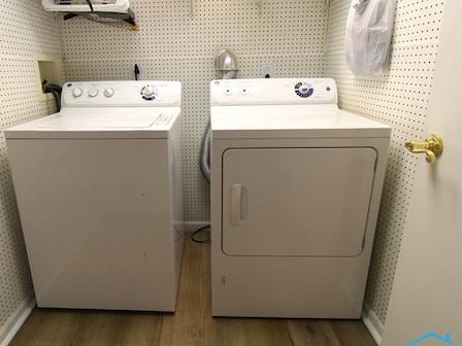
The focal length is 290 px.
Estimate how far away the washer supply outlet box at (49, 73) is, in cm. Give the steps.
Opposite edges: (43, 52), (49, 101)
Real span ≈ 33.0 cm
Span in pixels = √((49 − 43)² + (101 − 52)²) = 49 px
Distance = focal length × real span ÷ span in pixels = 290 × 33.0 ÷ 49 = 195.3 cm
